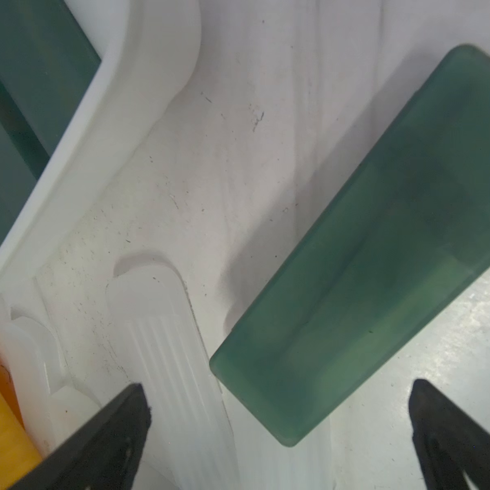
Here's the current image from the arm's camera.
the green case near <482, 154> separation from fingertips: 11.9 centimetres.
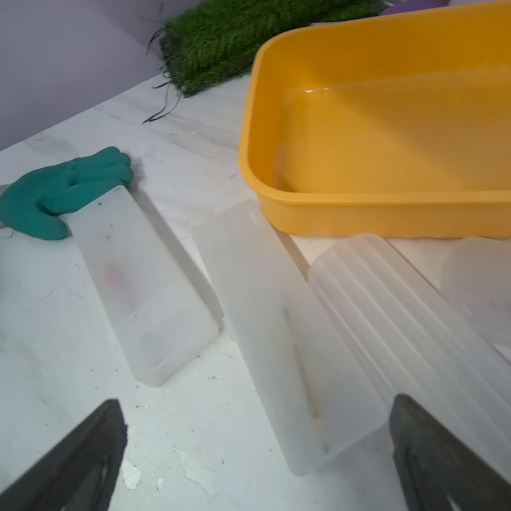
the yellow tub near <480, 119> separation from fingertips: 38.1 centimetres.
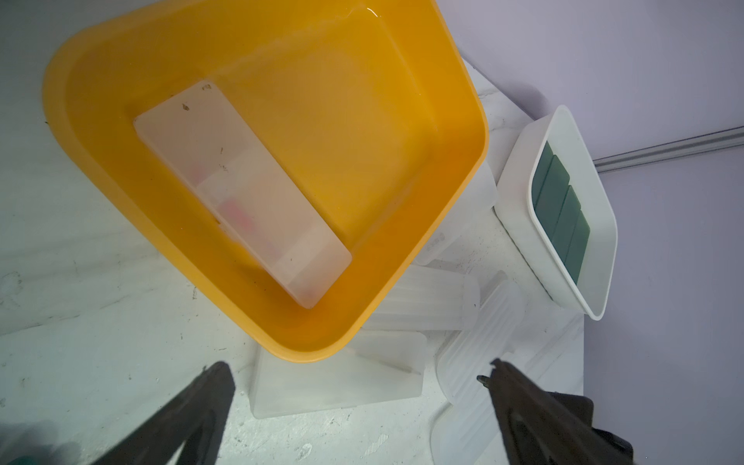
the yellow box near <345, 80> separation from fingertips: 30.8 centimetres.
